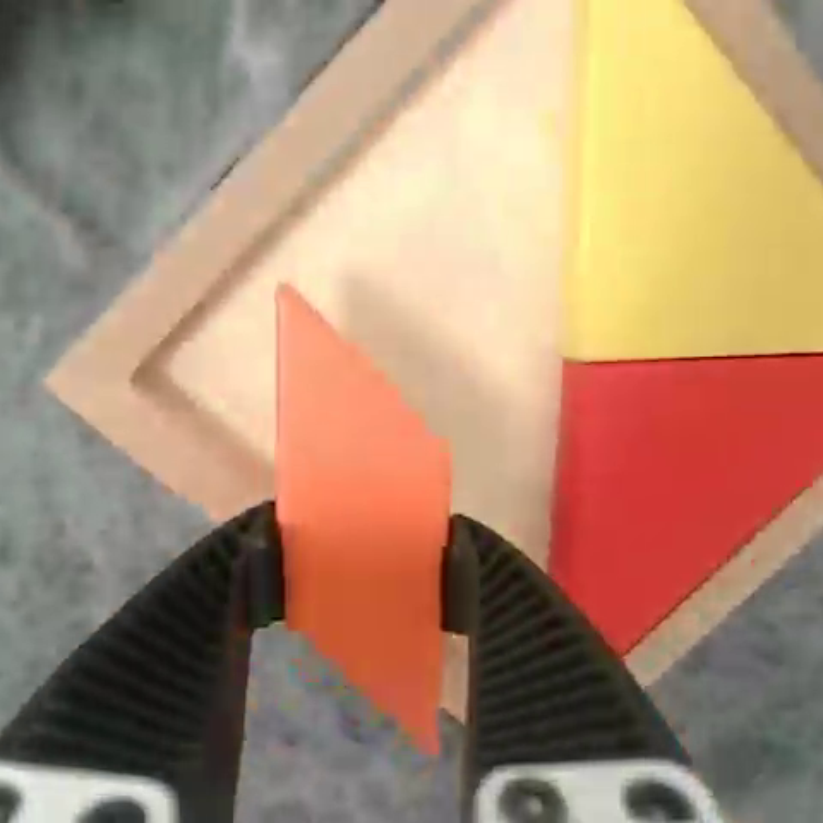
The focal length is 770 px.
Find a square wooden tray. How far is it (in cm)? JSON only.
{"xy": [115, 367], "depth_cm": 12.4}
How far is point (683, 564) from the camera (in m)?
0.145
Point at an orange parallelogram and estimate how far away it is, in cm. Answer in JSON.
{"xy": [357, 498], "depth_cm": 12.0}
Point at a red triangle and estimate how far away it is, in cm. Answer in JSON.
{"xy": [679, 465], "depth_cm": 14.0}
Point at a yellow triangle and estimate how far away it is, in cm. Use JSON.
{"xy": [696, 225], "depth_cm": 12.9}
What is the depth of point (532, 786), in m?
0.073
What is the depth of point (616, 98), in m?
0.122
